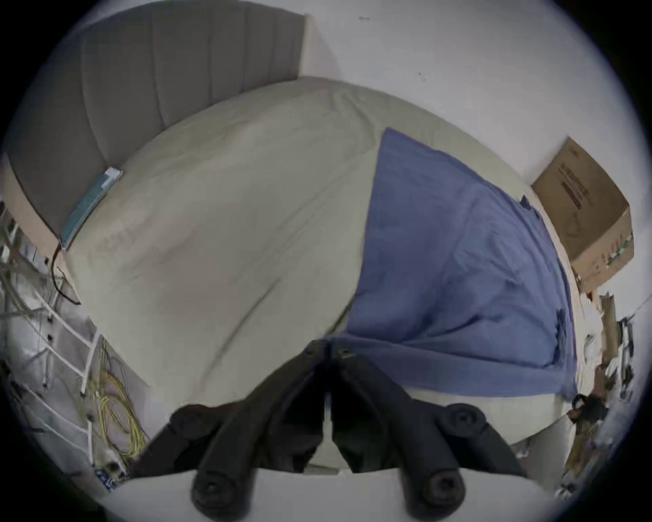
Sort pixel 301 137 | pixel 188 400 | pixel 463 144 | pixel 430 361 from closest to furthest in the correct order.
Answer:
pixel 188 400 → pixel 430 361 → pixel 301 137 → pixel 463 144

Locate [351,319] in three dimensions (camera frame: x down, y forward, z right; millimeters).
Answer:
(42, 137, 19)

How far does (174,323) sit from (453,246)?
0.284 metres

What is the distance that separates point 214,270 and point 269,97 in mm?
514

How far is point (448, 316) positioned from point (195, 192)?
288 millimetres

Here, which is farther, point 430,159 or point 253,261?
point 430,159

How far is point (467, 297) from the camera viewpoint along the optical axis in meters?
0.164

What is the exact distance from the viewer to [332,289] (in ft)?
0.480

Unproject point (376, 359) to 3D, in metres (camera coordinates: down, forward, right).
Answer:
(0.071, 0.127, 0.037)

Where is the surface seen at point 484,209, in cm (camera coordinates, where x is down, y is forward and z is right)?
(-9.3, 26.3, 28.4)

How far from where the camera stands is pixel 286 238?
0.162m

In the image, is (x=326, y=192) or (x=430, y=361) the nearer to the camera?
(x=430, y=361)

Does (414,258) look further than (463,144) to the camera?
No

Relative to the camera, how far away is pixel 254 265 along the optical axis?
0.474 ft

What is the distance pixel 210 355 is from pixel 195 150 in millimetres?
282

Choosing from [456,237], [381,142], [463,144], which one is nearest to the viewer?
[456,237]

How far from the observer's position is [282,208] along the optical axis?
0.179 metres

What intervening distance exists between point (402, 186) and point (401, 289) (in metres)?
0.156

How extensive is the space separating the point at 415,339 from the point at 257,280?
133 millimetres

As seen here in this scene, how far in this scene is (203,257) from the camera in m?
0.139

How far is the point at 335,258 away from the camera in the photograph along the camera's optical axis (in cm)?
16.1

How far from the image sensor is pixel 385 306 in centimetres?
14.5

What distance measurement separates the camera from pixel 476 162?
408mm
